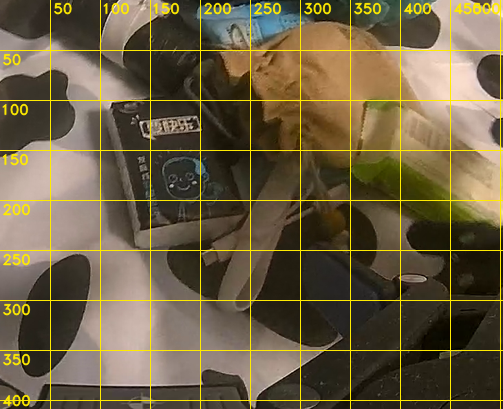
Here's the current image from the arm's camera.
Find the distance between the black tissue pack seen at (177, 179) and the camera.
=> 231 millimeters
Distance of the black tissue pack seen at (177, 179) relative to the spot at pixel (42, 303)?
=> 83 millimeters
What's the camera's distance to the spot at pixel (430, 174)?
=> 267 millimeters
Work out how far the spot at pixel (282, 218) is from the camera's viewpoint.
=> 254 millimeters
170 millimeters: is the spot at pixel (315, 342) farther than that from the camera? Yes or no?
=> yes
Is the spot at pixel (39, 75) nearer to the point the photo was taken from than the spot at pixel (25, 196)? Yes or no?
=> no
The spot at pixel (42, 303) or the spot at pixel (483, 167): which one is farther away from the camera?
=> the spot at pixel (483, 167)
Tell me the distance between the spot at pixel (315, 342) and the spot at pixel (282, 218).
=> 63 millimeters
